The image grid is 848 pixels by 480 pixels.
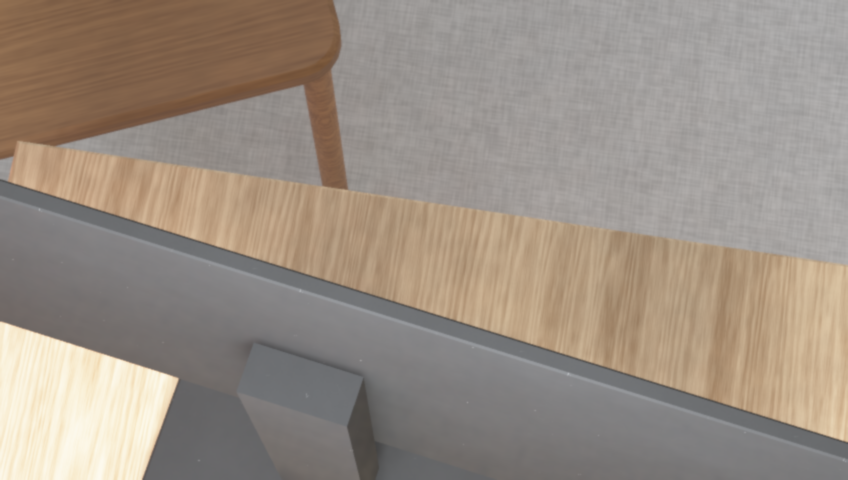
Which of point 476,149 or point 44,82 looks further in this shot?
point 476,149

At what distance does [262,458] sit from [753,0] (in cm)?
120.8

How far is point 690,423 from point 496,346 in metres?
0.086

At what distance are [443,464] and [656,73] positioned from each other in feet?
3.554

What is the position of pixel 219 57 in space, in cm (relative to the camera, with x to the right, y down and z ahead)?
(-18.4, -16.4, 162.5)

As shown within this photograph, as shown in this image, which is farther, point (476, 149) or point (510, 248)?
point (476, 149)

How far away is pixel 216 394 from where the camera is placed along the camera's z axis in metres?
1.126

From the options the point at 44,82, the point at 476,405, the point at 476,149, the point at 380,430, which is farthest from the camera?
the point at 476,149

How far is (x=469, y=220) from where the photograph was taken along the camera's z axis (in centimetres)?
116.8

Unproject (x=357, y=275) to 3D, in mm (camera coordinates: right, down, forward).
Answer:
(-43, 23, 1158)

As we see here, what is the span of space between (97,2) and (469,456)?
2.647 ft

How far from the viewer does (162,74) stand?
1.620 m

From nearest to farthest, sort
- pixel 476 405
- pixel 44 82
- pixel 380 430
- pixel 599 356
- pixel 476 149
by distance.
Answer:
pixel 476 405 → pixel 380 430 → pixel 599 356 → pixel 44 82 → pixel 476 149

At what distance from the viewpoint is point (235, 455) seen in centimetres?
111.5

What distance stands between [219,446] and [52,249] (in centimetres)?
33.4

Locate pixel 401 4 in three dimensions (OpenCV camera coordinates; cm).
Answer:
(-2.7, -27.9, 213.7)

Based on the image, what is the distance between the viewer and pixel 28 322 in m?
1.021

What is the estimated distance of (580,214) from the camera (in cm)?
206.3

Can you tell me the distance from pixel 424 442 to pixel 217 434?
0.617 ft

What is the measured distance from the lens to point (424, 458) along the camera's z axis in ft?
3.657

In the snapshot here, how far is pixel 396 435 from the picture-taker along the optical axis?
0.989 meters

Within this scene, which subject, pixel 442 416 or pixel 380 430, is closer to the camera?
pixel 442 416

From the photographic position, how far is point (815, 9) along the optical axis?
213.3cm
